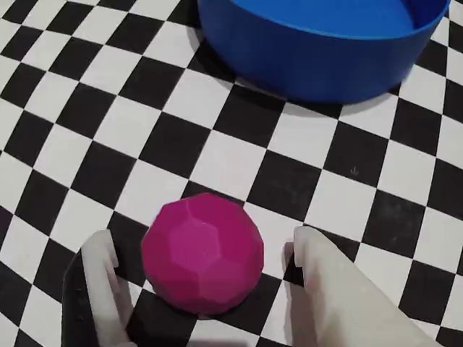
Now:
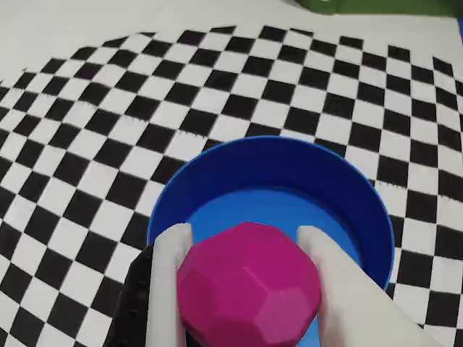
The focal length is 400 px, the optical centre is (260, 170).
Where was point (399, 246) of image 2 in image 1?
[447, 17]
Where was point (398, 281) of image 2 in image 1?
[449, 46]
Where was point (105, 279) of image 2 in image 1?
[129, 15]
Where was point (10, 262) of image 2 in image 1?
[21, 25]
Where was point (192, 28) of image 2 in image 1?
out of view
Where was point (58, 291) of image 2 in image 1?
[71, 36]
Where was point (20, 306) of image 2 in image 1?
[21, 63]
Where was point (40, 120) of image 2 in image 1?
out of view
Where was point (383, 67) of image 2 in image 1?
out of view
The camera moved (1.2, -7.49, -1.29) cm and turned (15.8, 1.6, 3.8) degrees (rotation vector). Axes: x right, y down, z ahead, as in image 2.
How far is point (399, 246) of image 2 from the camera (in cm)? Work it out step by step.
Same point in image 1: (447, 17)
Lens distortion: too large to triangulate
Depth: about 19.5 cm
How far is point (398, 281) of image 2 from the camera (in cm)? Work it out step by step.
Same point in image 1: (449, 46)
Lens distortion: too large to triangulate
Depth: about 18.4 cm
